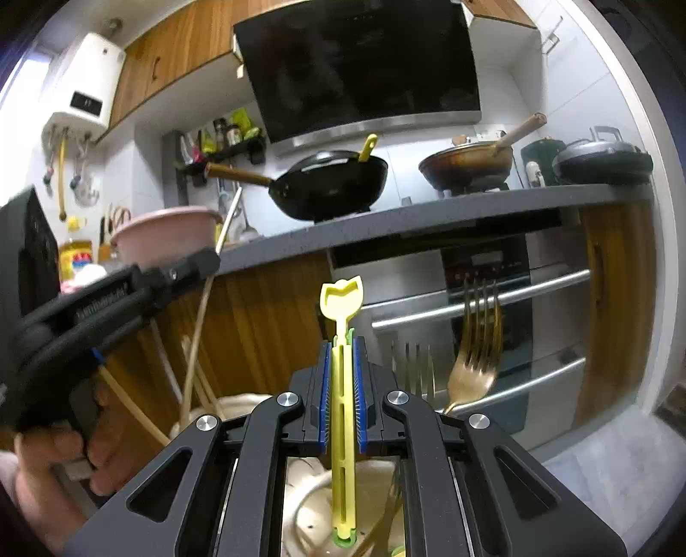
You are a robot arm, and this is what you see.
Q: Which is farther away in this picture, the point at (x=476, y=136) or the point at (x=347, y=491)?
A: the point at (x=476, y=136)
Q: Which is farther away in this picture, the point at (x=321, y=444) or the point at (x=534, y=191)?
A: the point at (x=534, y=191)
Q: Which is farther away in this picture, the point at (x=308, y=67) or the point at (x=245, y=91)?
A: the point at (x=245, y=91)
